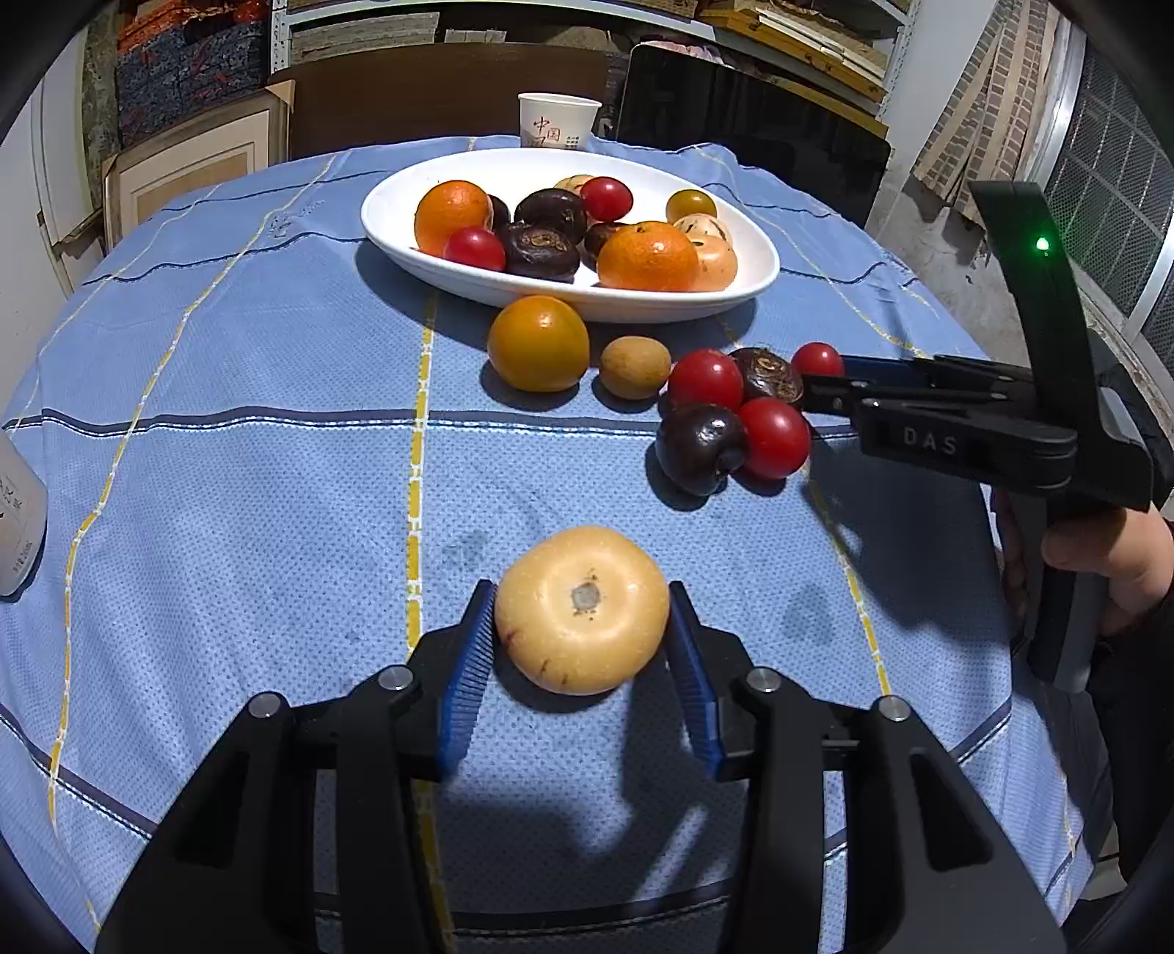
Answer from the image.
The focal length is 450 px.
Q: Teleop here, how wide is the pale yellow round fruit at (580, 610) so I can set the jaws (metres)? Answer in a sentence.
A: The pale yellow round fruit at (580, 610) measures 0.041 meters across.
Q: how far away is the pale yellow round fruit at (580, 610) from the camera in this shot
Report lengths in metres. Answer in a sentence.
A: The range from the camera to the pale yellow round fruit at (580, 610) is 0.096 meters.
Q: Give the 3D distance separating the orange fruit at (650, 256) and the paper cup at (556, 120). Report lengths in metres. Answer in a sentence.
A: Going straight from the orange fruit at (650, 256) to the paper cup at (556, 120) covers 0.231 meters.
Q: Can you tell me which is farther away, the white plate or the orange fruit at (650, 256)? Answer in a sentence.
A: Of the white plate and the orange fruit at (650, 256), the more distant from the viewpoint is the white plate.
